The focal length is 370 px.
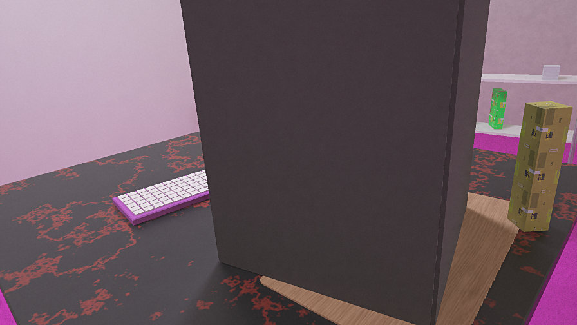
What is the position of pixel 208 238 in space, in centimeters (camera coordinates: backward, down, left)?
(-61.9, 12.7, 13.2)

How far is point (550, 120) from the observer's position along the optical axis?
1.685 feet

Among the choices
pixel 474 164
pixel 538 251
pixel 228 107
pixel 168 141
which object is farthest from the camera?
pixel 168 141

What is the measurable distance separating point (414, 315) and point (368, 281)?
0.060 meters

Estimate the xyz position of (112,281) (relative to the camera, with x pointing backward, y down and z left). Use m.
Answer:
(-0.527, 0.168, 0.249)

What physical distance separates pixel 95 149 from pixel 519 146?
2.615 meters

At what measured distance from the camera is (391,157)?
14.36 inches

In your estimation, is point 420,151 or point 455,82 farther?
point 420,151

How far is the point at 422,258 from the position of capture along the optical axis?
0.384 metres

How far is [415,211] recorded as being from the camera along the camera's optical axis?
0.371 metres

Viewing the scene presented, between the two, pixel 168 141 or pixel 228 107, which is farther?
pixel 168 141

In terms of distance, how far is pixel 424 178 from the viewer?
355 mm

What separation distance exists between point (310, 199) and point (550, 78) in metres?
1.586

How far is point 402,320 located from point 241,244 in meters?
0.225

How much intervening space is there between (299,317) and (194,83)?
30.9cm

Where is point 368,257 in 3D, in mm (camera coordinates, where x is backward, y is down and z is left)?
(-417, 106, -90)

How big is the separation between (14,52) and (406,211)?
2.512m

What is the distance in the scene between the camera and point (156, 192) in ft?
2.530

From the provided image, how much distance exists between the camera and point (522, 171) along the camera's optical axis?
56.7cm

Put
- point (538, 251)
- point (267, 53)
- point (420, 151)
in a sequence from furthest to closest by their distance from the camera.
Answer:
point (538, 251), point (267, 53), point (420, 151)

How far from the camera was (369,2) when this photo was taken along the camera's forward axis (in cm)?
32.8

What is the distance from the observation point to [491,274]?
487mm

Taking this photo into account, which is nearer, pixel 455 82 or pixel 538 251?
pixel 455 82
